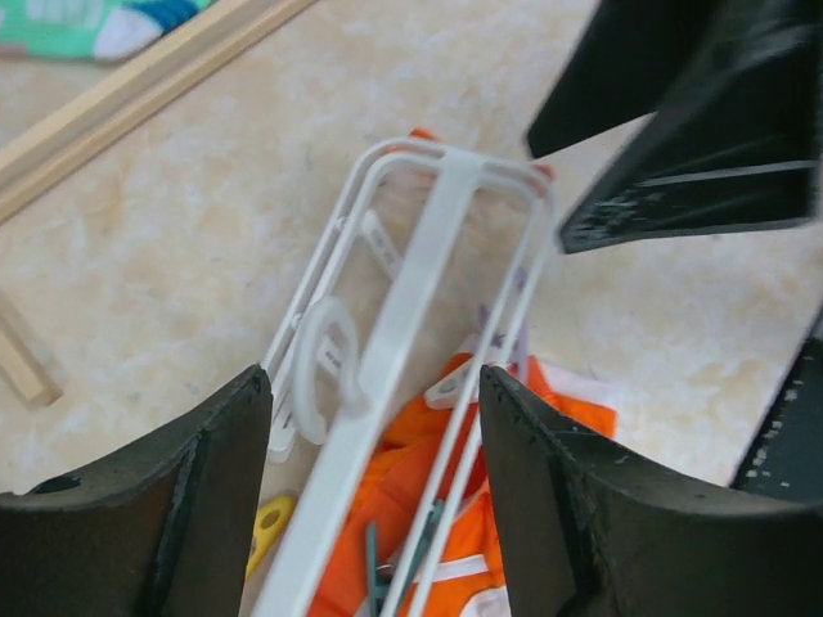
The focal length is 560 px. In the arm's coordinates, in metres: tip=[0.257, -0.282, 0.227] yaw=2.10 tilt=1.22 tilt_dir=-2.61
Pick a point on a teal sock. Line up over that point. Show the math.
Teal sock: pixel (45, 28)
Where the gripper would land: (376, 448)
Error right in the image: about -0.255 m
Error up in the image: about 0.317 m
Image right, in the arm's axes = (cos(yaw), sin(yaw)) = (cos(2.10), sin(2.10)) = (-0.505, 0.863)
Image up, in the arm's axes = (-sin(yaw), cos(yaw)) = (-0.863, -0.505)
Move = error right * image right + error up * image up = -0.255 * (-0.505, 0.863) + 0.317 * (-0.863, -0.505) = (-0.145, -0.380) m
Target = tip + move = (0.257, -0.282) + (-0.145, -0.380) = (0.112, -0.662) m
Length of the move = sqrt((-0.145)^2 + (-0.380)^2) = 0.407 m
Lined up before moving (within 0.02 m)? 0.407 >= 0.02, so no
